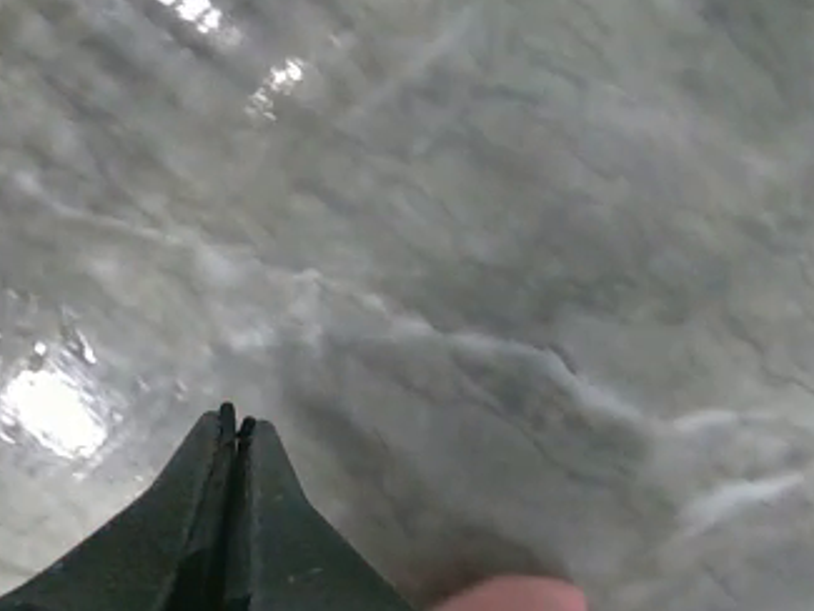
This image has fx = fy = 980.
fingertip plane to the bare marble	5 cm
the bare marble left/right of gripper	Right
